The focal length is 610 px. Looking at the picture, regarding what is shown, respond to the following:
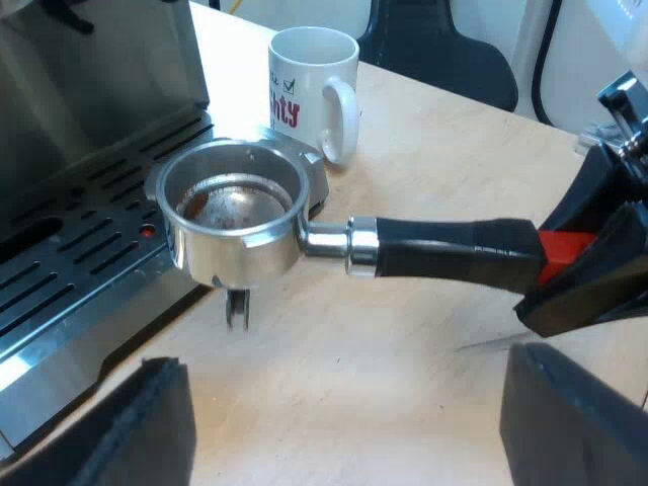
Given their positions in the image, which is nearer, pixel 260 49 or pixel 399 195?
pixel 399 195

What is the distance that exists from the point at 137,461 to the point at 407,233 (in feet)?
0.598

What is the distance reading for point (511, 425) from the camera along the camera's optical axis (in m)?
0.116

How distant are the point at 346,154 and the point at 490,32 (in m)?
0.870

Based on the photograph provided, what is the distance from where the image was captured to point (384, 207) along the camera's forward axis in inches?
21.04

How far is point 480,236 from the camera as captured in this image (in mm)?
260

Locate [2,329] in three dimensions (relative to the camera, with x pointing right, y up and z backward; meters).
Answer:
(-0.180, -0.039, -0.338)

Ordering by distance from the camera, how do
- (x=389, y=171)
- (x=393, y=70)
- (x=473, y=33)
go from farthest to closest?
(x=473, y=33) > (x=393, y=70) > (x=389, y=171)

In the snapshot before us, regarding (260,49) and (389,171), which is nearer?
(389,171)

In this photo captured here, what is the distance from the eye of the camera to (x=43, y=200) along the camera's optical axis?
42.4 centimetres

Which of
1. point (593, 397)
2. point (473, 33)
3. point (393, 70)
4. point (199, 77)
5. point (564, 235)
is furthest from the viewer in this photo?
point (473, 33)

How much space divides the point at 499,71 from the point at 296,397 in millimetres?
924

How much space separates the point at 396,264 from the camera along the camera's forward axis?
258mm

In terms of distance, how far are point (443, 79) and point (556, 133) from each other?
19.60 inches

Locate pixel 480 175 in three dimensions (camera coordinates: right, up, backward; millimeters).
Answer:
(139, 78, -579)

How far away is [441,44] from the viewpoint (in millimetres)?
1164

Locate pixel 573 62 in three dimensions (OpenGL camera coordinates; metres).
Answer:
(0.504, 0.410, -1.294)

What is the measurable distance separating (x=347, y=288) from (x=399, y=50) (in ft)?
2.655

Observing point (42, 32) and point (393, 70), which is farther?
point (393, 70)

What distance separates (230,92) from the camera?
2.194 ft

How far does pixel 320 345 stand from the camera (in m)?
0.415

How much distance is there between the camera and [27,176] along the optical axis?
424 mm

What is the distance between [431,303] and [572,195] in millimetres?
190
